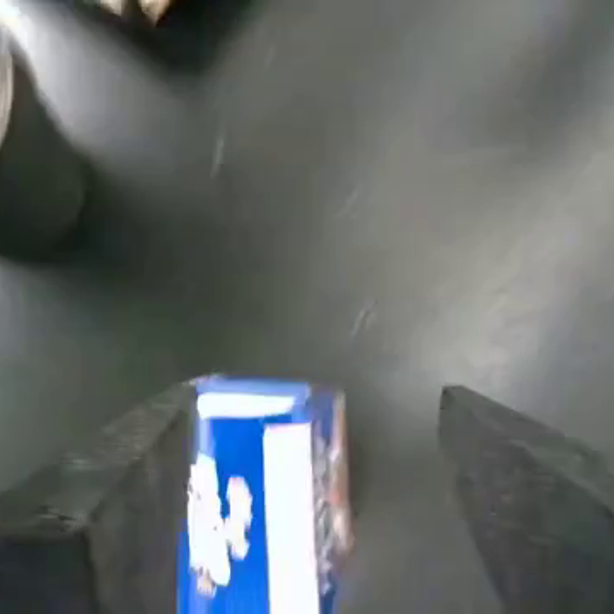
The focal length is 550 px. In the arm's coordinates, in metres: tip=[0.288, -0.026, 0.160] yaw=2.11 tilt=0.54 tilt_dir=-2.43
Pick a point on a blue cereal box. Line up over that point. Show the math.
Blue cereal box: pixel (263, 495)
Spot straight below the gripper: (327, 412)
Gap right in the picture ~ -0.016 m
Gap up in the picture ~ -0.023 m
Picture right, in the arm's axes = (cos(yaw), sin(yaw)) = (cos(2.11), sin(2.11)) = (-0.513, 0.858)
Picture up, in the arm's axes = (-sin(yaw), cos(yaw)) = (-0.858, -0.513)
Move = gap right * picture right + gap up * picture up = -0.016 * (-0.513, 0.858) + (-0.023) * (-0.858, -0.513) = (0.028, -0.002) m
Goal = tip + move = (0.288, -0.026) + (0.028, -0.002) = (0.316, -0.028) m
Distance to move = sqrt(0.028**2 + (-0.002)**2) = 0.028 m
Lined up already (within 0.02 m)? 0.028 >= 0.02, so no
